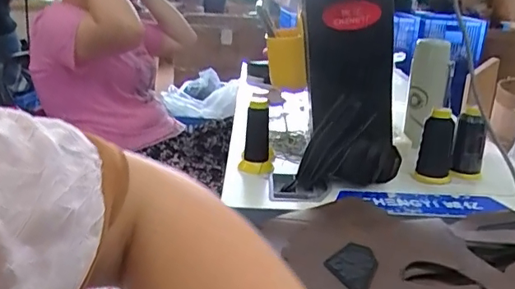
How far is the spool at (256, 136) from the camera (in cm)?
86.7
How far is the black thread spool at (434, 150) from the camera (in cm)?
86.5
